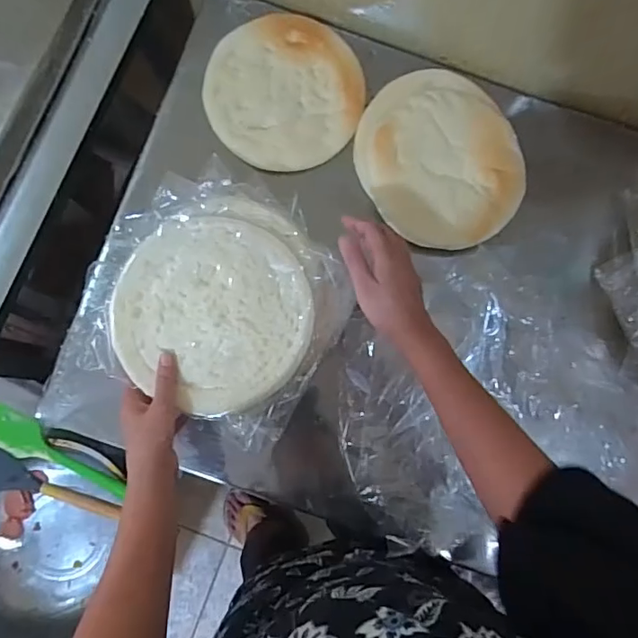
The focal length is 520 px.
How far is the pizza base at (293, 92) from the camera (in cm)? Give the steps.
Edge pixels: (201, 92), (365, 92)
Physical span ≈ 21.0 cm
Span in the image = 365 − 201 = 164 px
Depth = focal length × physical span ÷ span in the image = 520 × 21.0 ÷ 164 = 66.6 cm
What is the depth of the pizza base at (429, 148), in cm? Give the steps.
Edge pixels: (438, 68), (438, 249)
Physical span ≈ 22.9 cm
Span in the image = 249 − 68 = 181 px
Depth = focal length × physical span ÷ span in the image = 520 × 22.9 ÷ 181 = 65.8 cm
